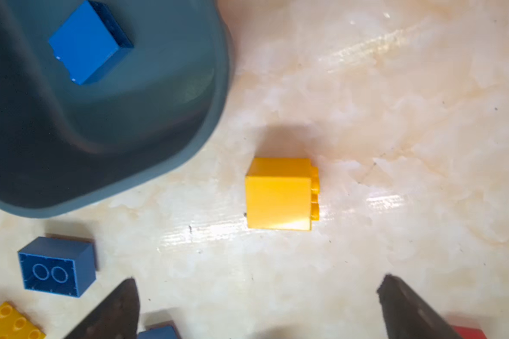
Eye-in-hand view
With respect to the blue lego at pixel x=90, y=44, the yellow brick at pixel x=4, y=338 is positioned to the left in the frame.
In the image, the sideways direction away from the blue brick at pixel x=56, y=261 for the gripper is right.
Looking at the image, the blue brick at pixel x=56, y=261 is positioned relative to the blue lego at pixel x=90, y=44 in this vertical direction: down.
